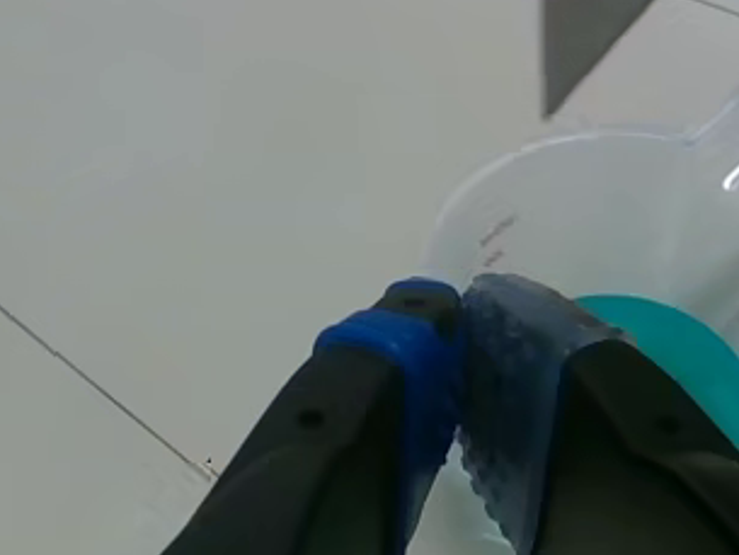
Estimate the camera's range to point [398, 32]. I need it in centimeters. 39.4cm
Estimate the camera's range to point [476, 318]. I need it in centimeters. 12.7cm
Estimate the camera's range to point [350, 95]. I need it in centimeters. 38.0cm
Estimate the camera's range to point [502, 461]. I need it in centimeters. 12.0cm
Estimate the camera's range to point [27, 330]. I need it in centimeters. 34.8cm
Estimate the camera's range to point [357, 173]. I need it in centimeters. 35.7cm
